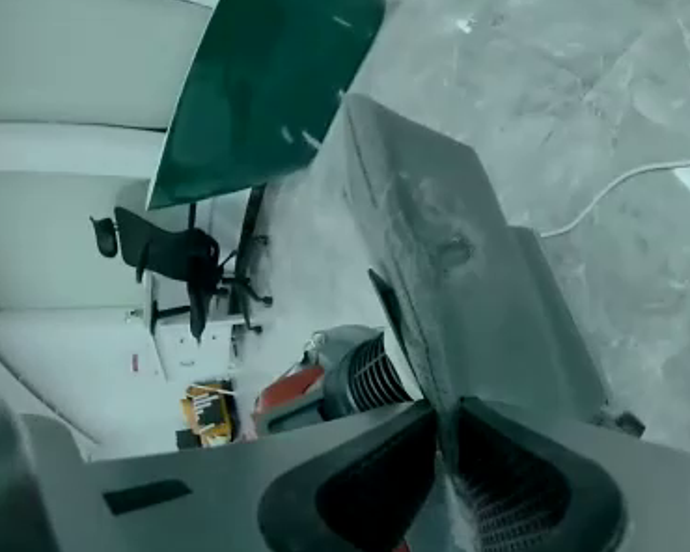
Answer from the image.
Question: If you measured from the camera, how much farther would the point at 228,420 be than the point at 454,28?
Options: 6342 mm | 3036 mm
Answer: 3036 mm

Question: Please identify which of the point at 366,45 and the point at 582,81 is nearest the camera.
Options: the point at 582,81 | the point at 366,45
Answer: the point at 582,81

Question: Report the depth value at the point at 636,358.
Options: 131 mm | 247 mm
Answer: 247 mm

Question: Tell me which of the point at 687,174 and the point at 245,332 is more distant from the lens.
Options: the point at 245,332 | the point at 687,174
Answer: the point at 245,332

